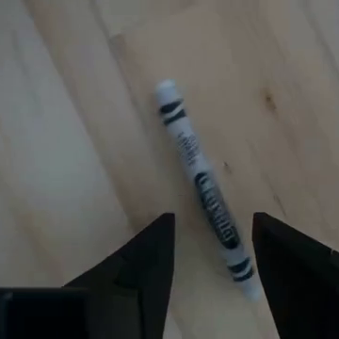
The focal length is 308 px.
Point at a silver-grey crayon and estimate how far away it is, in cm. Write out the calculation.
Location: (204, 190)
Endpoints: (160, 82), (253, 298)
Size in the image = √((253 - 160)² + (298 - 82)²) = 235 px
Actual size ≈ 9.1 cm
Distance = focal length · actual size / size in the image = 308 · 9.1 / 235 = 11.9 cm
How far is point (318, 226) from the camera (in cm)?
12.3
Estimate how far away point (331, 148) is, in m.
0.123
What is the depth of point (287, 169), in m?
0.121
